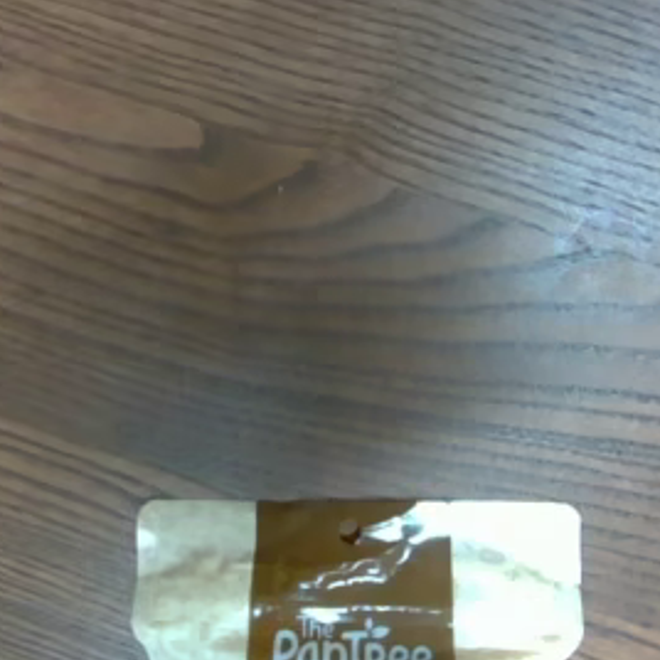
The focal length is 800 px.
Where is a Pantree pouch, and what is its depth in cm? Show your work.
Position in the image: (358, 626)
Edge pixels: (139, 639), (579, 639)
Apparent size = 579 - 139 = 440 px
True size ≈ 16.0 cm
Distance = focal length * true size / apparent size = 800 * 16.0 / 440 = 29.1 cm
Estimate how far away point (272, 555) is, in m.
0.281
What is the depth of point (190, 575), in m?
0.287
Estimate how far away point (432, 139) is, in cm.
26.1
